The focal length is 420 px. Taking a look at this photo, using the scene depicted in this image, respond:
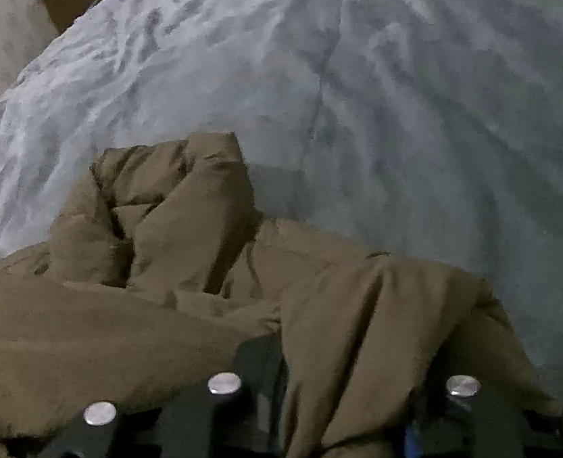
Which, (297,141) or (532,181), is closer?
(532,181)

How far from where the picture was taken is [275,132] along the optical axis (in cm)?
40.2

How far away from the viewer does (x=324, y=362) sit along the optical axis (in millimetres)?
86

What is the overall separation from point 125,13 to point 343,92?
73.2cm

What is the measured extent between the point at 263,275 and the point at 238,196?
0.215ft

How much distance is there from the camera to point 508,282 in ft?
0.796

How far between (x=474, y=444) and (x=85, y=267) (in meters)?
0.279

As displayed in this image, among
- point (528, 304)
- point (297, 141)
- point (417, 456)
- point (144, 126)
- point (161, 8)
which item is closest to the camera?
point (417, 456)

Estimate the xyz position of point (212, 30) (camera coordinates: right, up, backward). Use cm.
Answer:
(-12.3, 32.3, -62.8)

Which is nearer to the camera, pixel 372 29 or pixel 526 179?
pixel 526 179

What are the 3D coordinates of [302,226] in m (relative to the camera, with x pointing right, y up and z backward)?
(0.014, 0.002, -0.284)

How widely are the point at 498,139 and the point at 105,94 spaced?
54.6 centimetres

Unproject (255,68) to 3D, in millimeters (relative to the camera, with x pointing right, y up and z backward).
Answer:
(-37, 199, -496)

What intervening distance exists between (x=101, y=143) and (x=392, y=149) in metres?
0.353

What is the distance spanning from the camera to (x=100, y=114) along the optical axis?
54.0cm

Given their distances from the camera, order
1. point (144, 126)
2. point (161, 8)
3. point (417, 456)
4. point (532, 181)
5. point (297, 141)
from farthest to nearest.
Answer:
point (161, 8) > point (144, 126) > point (297, 141) > point (532, 181) > point (417, 456)

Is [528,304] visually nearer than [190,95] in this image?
Yes

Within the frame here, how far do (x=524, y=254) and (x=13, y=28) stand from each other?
2062 mm

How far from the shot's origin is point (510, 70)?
366mm

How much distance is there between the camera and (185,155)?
32.1cm

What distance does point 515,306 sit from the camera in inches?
9.09

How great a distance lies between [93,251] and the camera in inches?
11.22

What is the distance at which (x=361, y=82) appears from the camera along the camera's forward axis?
417mm
